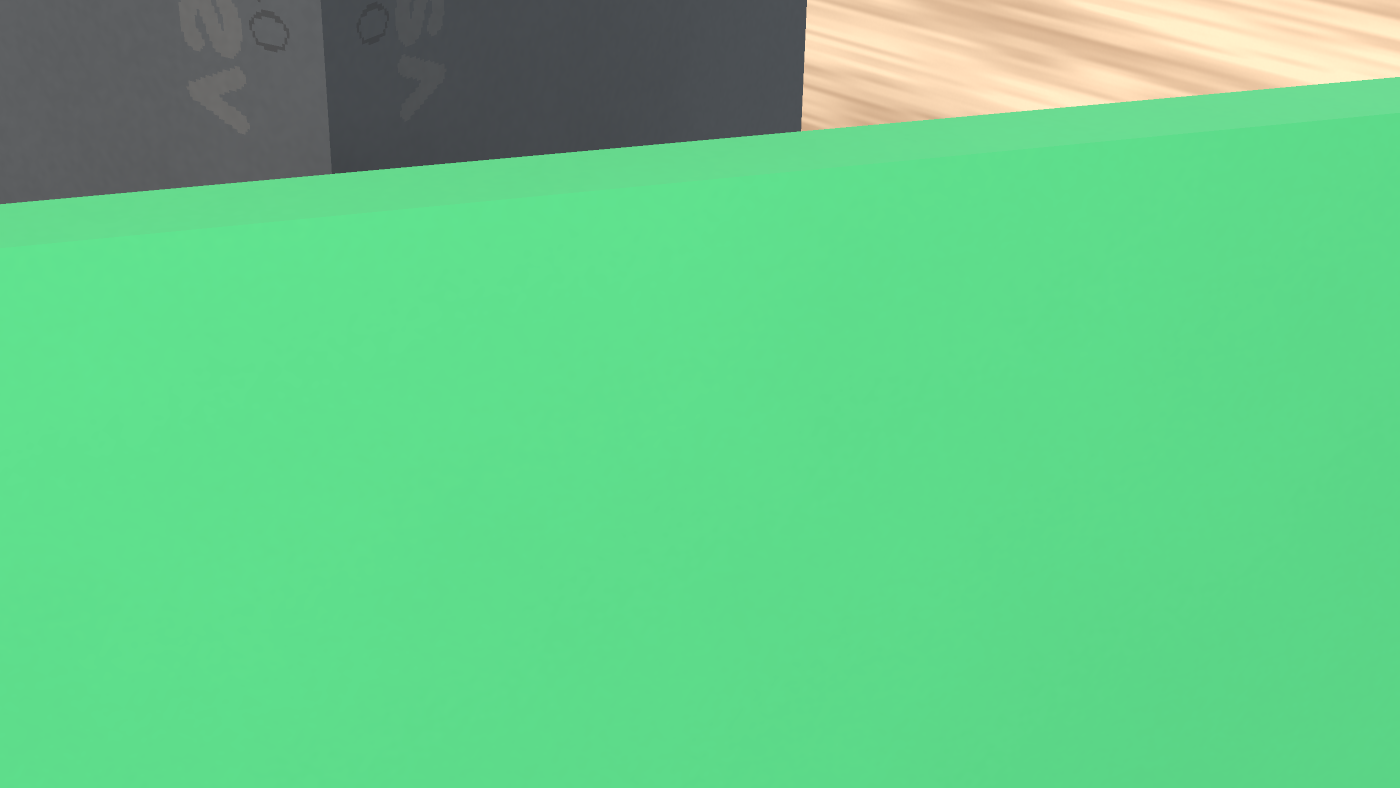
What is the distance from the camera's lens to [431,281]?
12.8cm

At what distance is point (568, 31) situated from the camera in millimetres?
158

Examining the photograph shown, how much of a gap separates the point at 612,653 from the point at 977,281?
36 mm

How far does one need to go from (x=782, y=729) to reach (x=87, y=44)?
0.231 feet

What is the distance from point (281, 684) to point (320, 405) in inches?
0.82

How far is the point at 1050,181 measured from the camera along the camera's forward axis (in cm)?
13.8

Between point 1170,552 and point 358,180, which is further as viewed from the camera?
point 1170,552

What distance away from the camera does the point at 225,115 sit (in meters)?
0.14

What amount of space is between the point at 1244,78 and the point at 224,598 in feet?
1.73

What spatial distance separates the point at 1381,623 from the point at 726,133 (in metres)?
0.07

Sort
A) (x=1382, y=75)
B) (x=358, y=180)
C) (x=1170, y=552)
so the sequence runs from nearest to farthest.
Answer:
(x=358, y=180)
(x=1170, y=552)
(x=1382, y=75)

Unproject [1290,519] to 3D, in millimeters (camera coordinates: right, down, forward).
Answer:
(46, 10, 159)

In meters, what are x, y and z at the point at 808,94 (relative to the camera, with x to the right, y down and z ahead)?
(0.039, -0.107, 0.731)

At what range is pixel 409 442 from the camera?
13.2cm

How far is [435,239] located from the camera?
126 millimetres

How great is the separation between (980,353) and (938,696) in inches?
1.14

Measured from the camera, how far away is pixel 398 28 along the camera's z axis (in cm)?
14.0

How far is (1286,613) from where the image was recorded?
6.43 inches

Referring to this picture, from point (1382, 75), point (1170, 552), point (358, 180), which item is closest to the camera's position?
point (358, 180)

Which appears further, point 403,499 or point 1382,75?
point 1382,75

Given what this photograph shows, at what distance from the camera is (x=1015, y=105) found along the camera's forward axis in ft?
2.21

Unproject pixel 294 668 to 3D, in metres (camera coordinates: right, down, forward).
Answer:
(-0.027, 0.018, 0.137)
